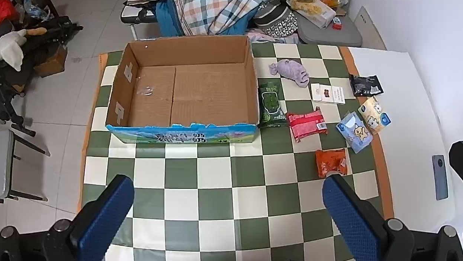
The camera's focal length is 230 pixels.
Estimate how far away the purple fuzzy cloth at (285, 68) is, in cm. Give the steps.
Actual size ≈ 10.8 cm
Edges: (273, 63), (309, 79)
Size in the image = sqrt((309 - 273)^2 + (79 - 63)^2) = 39 px
Distance from the camera = focal length * actual size / size in the image = 230 * 10.8 / 39 = 63.7 cm
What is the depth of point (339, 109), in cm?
59.1
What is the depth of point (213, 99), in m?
0.587
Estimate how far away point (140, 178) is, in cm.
49.6
